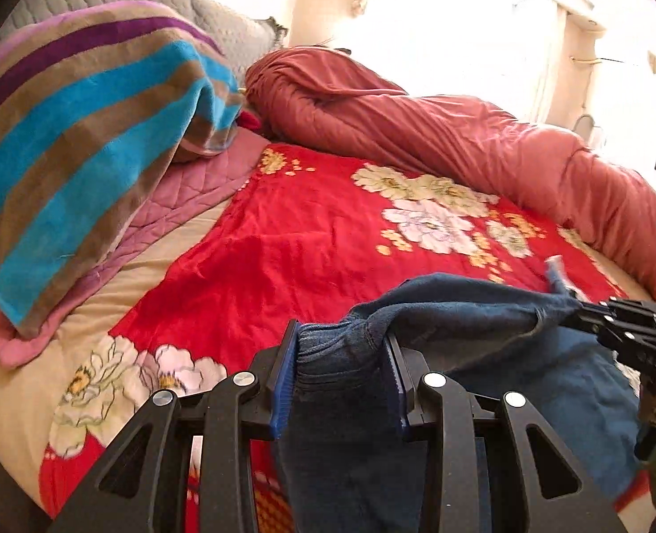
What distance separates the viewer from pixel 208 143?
37.0cm

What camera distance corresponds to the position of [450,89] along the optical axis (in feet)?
7.219

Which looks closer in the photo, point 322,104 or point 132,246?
point 132,246

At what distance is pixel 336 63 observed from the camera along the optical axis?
59.7 cm

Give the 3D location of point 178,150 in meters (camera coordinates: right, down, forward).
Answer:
(-0.219, -0.168, 0.330)

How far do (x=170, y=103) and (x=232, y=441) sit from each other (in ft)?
1.130

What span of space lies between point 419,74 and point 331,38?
0.947 m

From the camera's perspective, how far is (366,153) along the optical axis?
61.6 cm

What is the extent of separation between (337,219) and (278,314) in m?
0.186

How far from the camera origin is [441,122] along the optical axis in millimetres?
568

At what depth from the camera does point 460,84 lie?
7.098ft

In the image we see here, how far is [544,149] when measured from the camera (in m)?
0.540

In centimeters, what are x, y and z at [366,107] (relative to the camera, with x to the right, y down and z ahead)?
(9.5, -39.8, 60.1)

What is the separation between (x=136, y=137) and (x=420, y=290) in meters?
0.309

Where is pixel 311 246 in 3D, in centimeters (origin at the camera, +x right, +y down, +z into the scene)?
(-1.8, -2.2, 30.7)

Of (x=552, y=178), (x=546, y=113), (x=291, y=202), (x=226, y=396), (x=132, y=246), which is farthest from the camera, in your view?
(x=546, y=113)

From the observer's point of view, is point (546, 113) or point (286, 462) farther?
point (546, 113)

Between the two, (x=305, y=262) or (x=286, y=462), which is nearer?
(x=286, y=462)

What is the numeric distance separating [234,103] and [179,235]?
0.990ft

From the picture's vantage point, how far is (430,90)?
2220mm

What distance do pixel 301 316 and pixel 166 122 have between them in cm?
26.6

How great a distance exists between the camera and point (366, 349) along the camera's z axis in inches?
4.07

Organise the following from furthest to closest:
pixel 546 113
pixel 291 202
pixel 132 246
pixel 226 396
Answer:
pixel 546 113 > pixel 291 202 > pixel 132 246 > pixel 226 396
